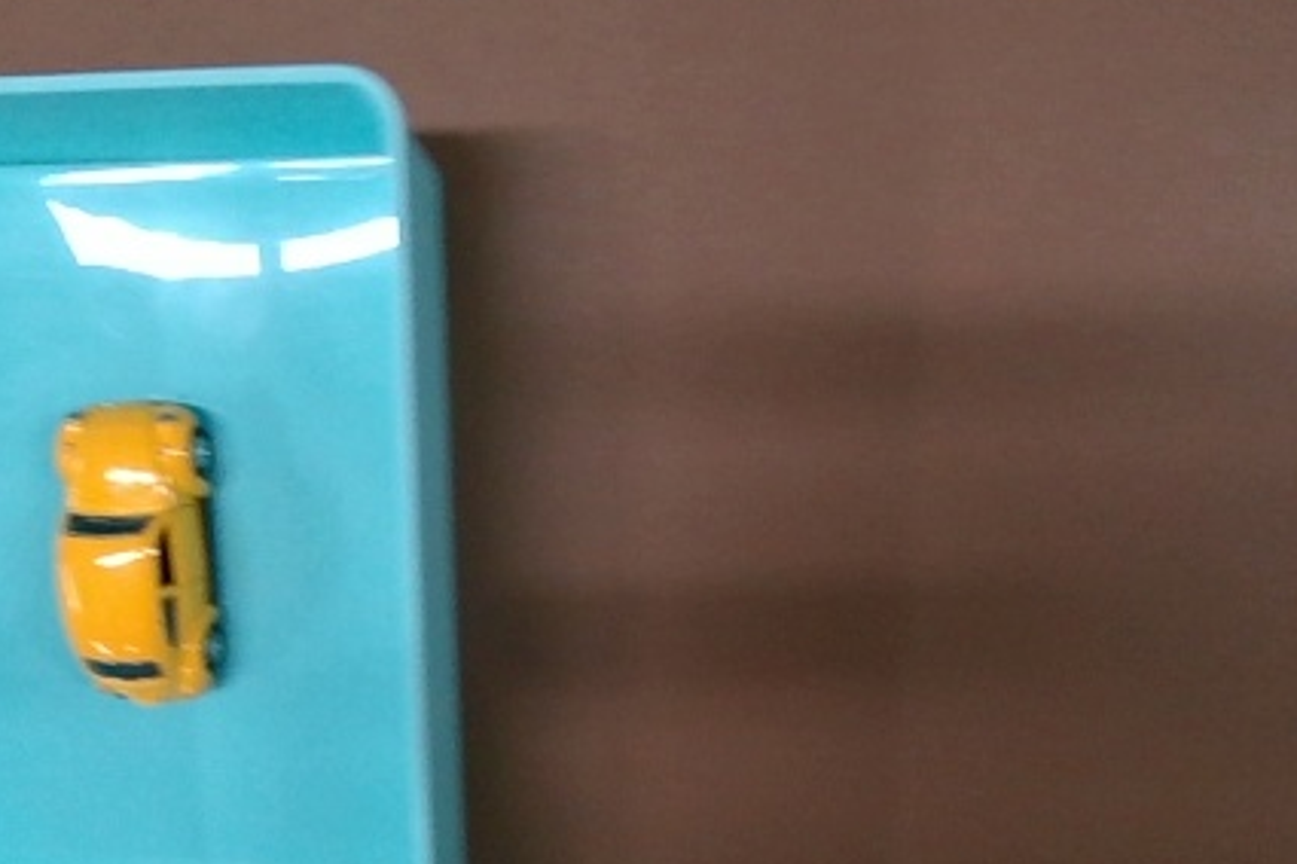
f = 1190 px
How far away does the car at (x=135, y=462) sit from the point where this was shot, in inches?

roughly 15.4 inches

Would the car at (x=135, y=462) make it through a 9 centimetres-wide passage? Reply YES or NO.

YES

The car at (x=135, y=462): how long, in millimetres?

roughly 104 millimetres

